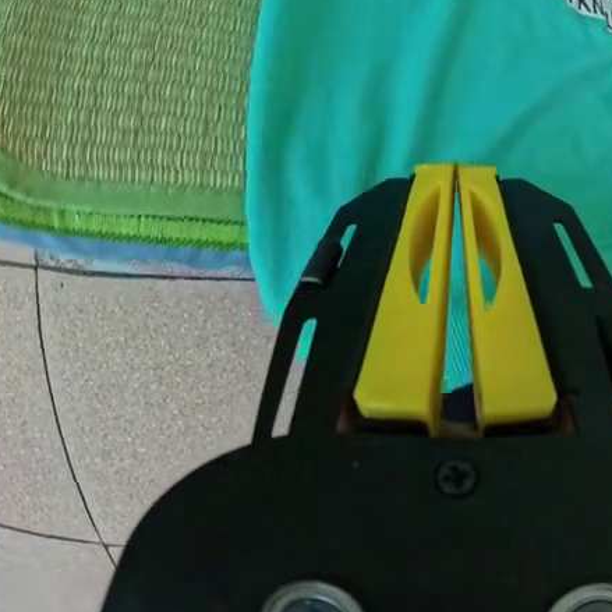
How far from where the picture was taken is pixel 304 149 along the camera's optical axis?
24.4 cm

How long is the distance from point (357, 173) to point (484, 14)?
0.668 feet

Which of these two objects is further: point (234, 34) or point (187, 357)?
point (187, 357)

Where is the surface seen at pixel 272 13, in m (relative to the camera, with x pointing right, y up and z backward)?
(-0.036, 0.180, -0.211)

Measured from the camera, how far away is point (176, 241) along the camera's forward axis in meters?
0.26

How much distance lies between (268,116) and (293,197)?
0.05 m

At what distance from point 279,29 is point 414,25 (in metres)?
0.12

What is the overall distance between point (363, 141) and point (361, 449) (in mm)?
243

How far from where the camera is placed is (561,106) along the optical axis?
310 millimetres

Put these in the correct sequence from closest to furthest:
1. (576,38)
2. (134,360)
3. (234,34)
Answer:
(234,34) < (576,38) < (134,360)

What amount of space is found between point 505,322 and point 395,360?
2.3 centimetres

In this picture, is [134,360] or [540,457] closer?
[540,457]

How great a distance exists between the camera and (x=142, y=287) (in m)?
1.00

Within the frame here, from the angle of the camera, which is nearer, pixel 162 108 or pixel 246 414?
pixel 162 108

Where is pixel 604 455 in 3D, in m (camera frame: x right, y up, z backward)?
(0.041, -0.026, -0.047)

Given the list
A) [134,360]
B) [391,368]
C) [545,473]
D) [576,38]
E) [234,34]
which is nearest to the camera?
[545,473]

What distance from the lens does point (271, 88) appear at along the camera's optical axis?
0.734 feet

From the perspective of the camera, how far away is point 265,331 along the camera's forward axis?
3.672 ft

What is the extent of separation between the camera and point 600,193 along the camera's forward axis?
0.34 m

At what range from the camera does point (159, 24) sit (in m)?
0.22

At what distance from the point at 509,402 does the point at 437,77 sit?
28.7 centimetres

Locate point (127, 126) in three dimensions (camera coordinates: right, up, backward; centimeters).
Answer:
(-12.1, 10.2, -23.1)

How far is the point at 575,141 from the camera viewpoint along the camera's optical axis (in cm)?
32.3
